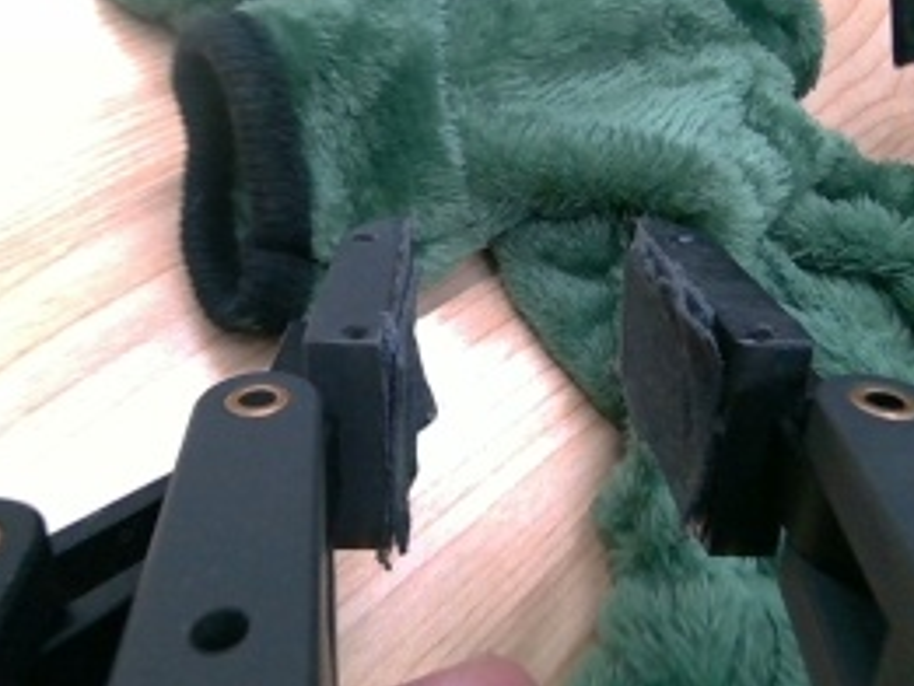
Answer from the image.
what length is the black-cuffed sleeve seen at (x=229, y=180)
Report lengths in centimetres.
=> 5.2 cm
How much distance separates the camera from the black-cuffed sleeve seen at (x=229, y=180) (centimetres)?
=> 12.8 cm
